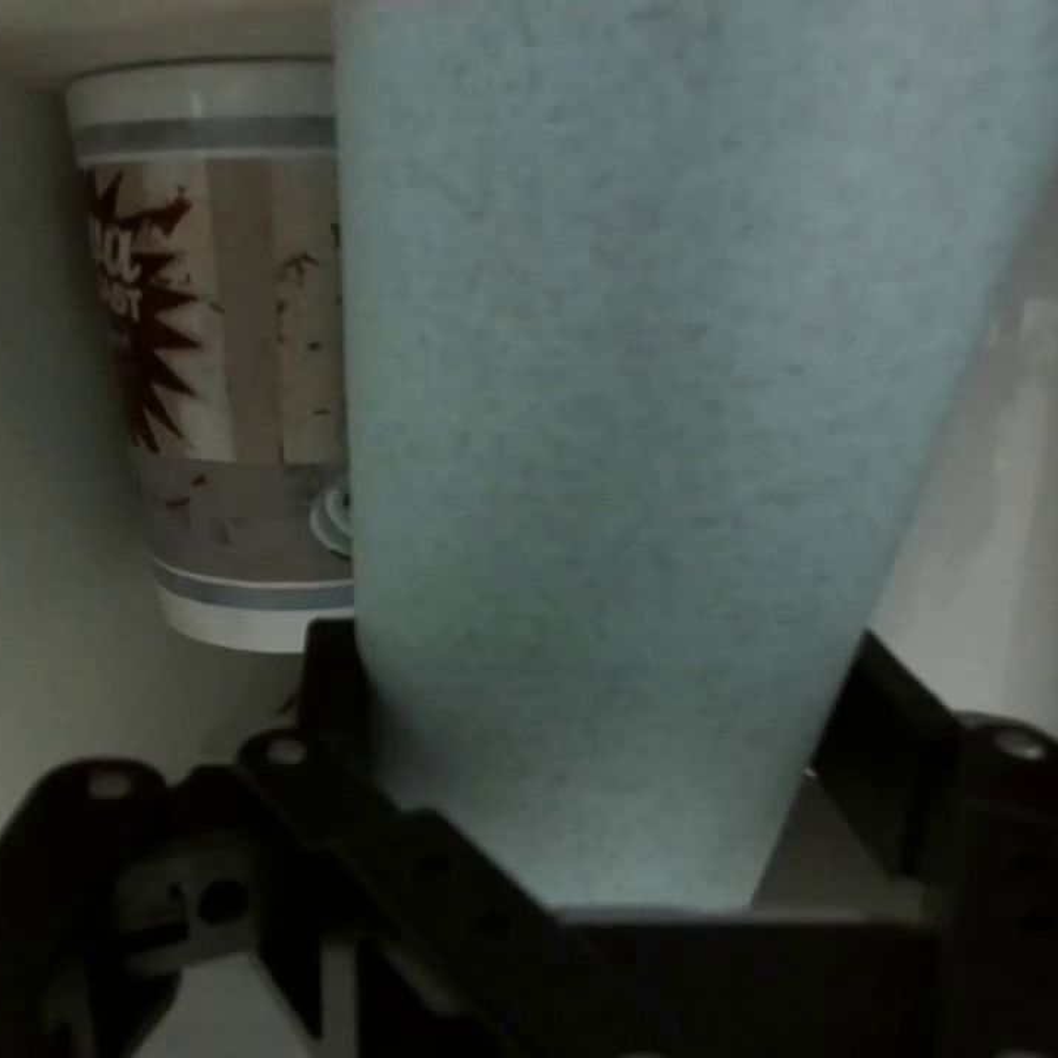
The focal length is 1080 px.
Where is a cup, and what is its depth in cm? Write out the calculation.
Location: (204, 134)
Edge pixels: (198, 63), (224, 646)
Size in the image = √((224 − 198)² + (646 − 63)²) = 584 px
Actual size ≈ 11.2 cm
Distance from the camera = focal length × actual size / size in the image = 1080 × 11.2 / 584 = 20.7 cm
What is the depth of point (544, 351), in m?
0.107
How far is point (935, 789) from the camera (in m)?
0.125
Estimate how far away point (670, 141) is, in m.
0.094
